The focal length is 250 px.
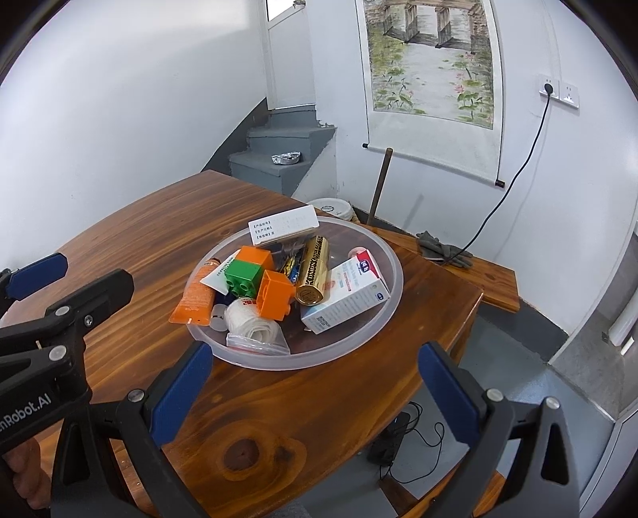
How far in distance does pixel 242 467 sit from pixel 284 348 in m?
0.10

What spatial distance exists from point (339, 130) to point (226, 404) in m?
1.53

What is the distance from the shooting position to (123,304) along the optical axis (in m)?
0.09

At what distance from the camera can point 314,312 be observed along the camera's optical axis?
0.20 meters

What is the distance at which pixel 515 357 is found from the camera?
0.81 metres

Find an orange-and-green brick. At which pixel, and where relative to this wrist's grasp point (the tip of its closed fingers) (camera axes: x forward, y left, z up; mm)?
[245,273], offset (82, 62, 36)

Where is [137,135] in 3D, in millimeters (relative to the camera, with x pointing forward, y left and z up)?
(1280, 1340, 1039)

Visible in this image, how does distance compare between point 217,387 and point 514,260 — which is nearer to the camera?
point 217,387

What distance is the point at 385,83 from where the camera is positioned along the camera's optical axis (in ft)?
2.94

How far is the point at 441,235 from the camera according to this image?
1.10 metres

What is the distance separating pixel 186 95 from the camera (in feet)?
4.43

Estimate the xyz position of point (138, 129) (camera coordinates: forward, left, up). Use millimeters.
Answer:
(1264, 1326, 1083)

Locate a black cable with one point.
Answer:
(414, 428)

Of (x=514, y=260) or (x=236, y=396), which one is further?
(x=514, y=260)

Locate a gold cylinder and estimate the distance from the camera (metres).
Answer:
(315, 271), 0.208 metres

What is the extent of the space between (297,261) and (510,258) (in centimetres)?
105.1

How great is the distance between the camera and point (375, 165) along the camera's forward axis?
124.4cm

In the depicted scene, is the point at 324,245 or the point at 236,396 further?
the point at 324,245

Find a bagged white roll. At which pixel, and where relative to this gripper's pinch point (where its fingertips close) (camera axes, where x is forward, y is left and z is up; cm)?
(251,324), offset (5.6, 5.0, -0.5)

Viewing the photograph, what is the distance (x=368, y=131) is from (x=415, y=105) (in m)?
0.34

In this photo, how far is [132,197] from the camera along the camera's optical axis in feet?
4.89

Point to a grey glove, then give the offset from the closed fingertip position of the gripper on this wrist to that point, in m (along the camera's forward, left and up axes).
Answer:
(442,247), offset (0.624, -0.438, 0.123)

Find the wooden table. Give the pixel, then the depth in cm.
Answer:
(303, 406), 16.6 cm
